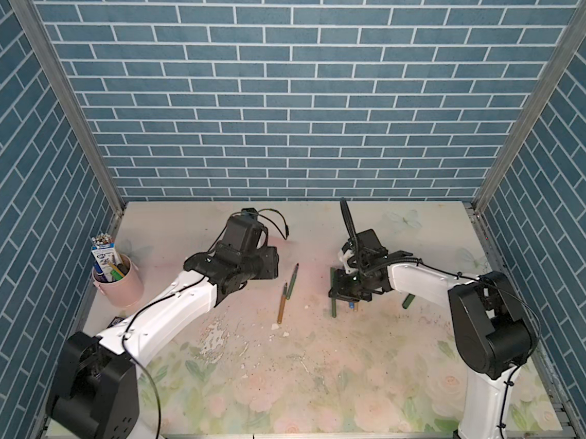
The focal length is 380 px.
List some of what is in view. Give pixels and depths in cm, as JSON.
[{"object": "box in pen cup", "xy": [107, 259], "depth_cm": 89.1}, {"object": "pink pen holder cup", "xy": [125, 291], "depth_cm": 95.1}]
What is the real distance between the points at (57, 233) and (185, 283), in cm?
56.3
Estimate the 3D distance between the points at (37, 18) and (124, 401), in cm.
85.2
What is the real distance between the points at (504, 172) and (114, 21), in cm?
112.4
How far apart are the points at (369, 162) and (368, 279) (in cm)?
49.5
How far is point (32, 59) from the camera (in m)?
0.86
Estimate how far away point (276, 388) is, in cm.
86.4
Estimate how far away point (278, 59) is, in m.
0.91
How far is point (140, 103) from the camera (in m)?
1.00
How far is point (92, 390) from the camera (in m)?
0.47
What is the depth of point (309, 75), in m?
0.93
